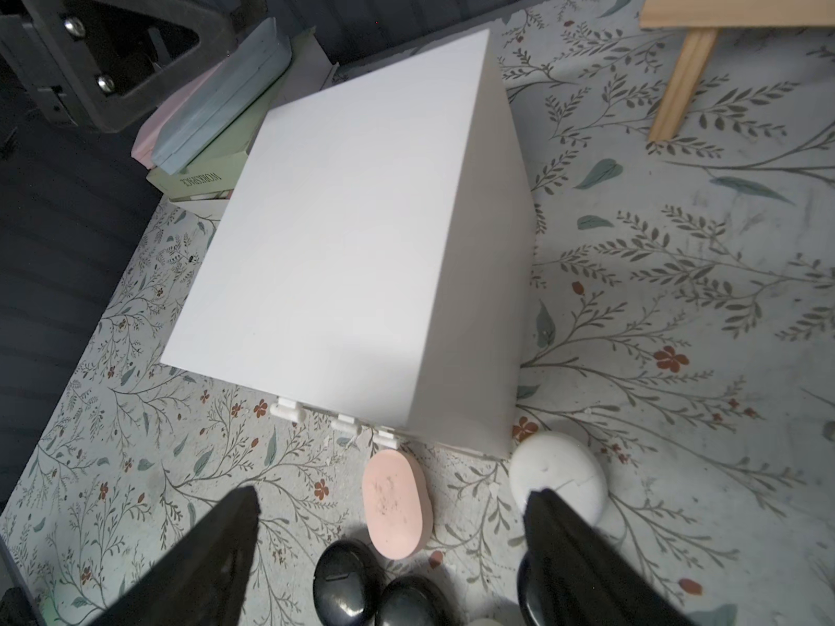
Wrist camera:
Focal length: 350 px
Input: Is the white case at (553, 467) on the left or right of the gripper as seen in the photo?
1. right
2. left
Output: 1
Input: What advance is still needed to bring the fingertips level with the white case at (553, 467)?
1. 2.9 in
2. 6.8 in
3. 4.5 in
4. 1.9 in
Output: 1
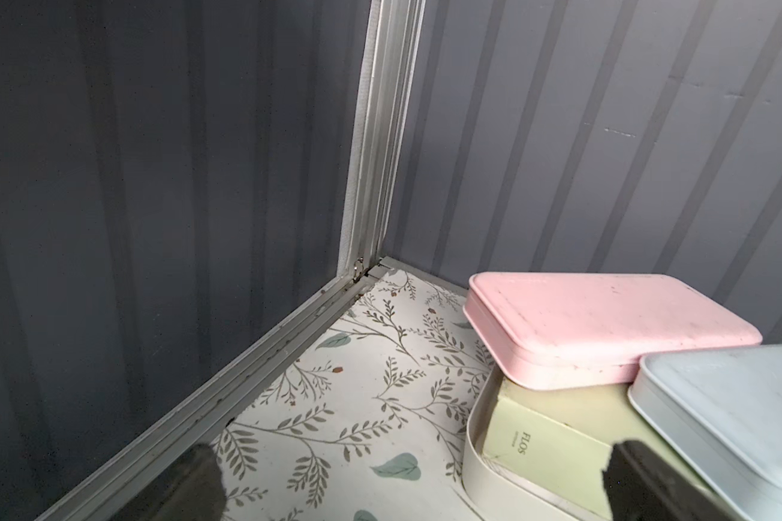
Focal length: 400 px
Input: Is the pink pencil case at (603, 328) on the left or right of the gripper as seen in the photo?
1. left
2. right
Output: 2
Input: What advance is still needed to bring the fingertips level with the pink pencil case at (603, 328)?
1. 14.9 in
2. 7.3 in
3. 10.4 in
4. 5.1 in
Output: 4
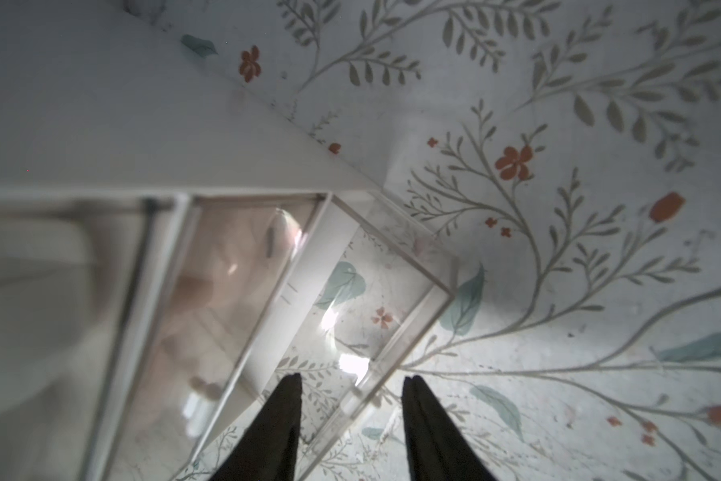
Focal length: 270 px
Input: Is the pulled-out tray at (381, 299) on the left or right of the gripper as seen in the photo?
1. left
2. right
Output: 2
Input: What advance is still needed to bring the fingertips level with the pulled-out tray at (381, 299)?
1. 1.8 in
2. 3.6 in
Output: 1
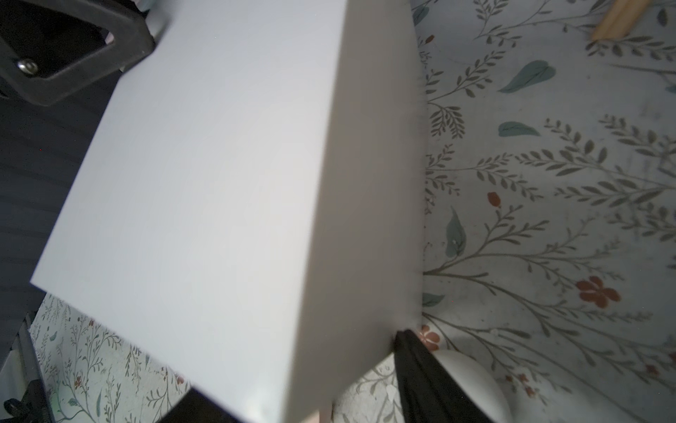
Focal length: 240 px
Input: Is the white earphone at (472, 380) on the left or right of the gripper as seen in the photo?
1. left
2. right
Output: 2
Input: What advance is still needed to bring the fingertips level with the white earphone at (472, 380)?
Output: 0.5 in
